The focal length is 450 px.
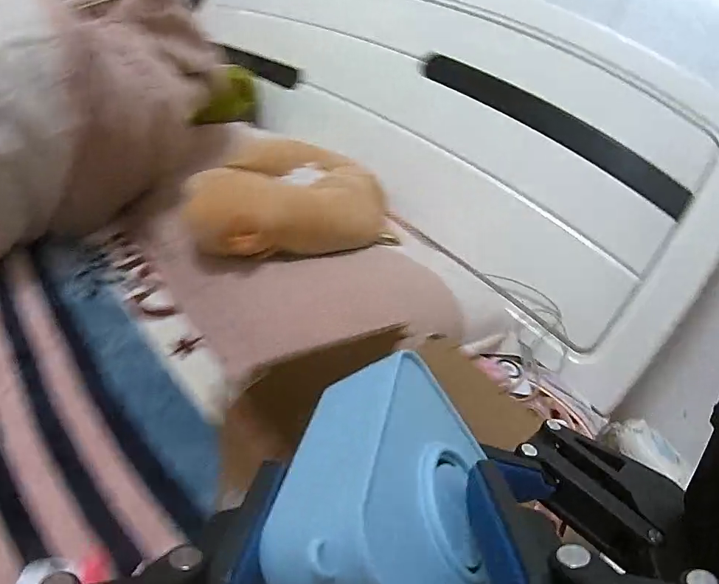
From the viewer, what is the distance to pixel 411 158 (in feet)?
2.628

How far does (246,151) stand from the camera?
27.39 inches

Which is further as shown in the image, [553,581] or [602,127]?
[602,127]

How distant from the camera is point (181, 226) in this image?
0.584 m

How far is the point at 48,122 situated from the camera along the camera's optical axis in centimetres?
37.7

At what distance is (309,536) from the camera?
0.264 feet

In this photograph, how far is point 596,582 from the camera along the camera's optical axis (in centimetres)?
5.9

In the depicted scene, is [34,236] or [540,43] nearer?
[34,236]

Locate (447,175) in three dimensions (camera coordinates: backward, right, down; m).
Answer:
(-0.764, 0.150, -0.207)

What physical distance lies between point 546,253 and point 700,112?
1.189ft

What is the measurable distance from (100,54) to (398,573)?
592mm

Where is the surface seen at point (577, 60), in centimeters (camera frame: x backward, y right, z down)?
(-62.1, 35.2, -40.1)

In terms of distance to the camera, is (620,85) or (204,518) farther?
(620,85)

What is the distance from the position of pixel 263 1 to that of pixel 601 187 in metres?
0.958

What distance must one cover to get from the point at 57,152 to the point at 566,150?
0.706m

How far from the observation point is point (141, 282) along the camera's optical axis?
54.3 centimetres

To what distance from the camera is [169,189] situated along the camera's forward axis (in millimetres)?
628

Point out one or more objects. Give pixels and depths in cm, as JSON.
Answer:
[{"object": "white headboard", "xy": [499, 150], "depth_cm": 70.8}, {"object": "tan plush toy", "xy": [285, 209], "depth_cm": 53.3}]
